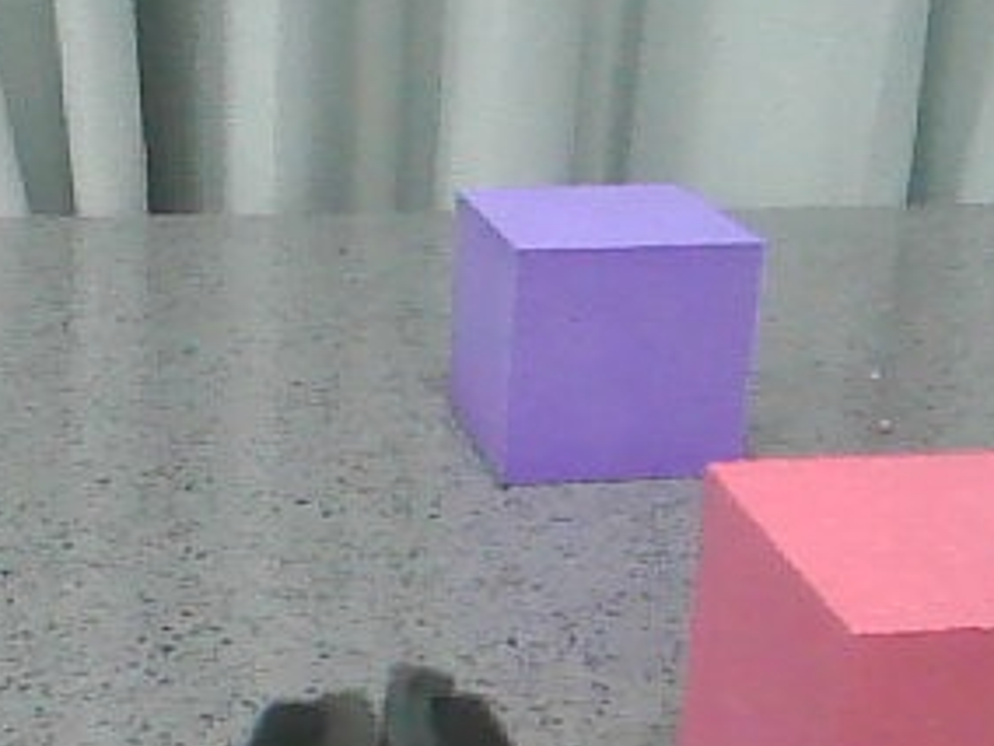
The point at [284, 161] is 1.7 centimeters above the tabletop.
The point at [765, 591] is 5.0 centimeters above the tabletop.
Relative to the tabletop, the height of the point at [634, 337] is 3.7 centimeters.
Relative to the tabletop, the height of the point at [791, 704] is 3.8 centimeters.
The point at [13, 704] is 0.0 centimeters above the tabletop.
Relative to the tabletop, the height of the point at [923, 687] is 5.0 centimeters.
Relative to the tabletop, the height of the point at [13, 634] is 0.0 centimeters.
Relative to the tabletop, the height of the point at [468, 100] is 4.0 centimeters.
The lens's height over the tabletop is 16.2 centimeters.
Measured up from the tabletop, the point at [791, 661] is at 4.4 centimeters.
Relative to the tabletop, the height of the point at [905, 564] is 5.8 centimeters.
